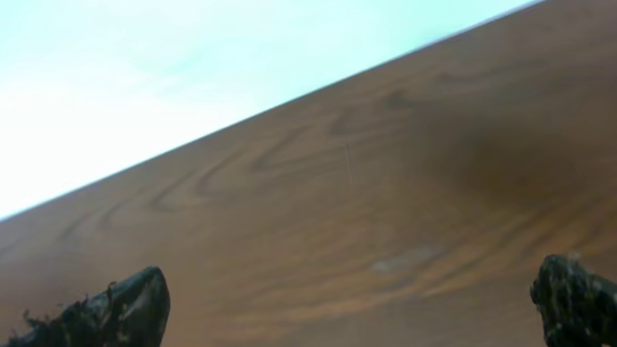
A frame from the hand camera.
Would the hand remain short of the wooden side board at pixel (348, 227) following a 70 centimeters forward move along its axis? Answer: no
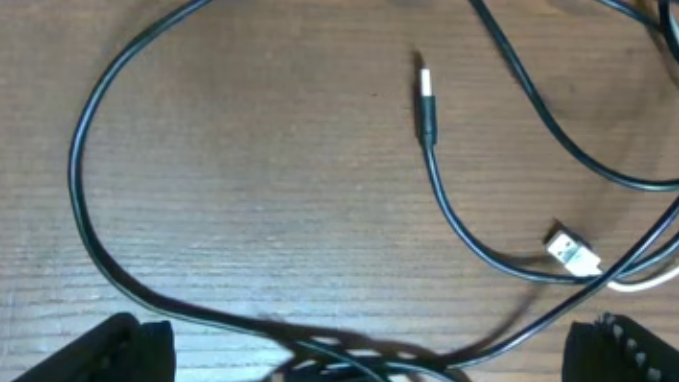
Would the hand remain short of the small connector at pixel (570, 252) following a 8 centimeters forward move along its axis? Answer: yes
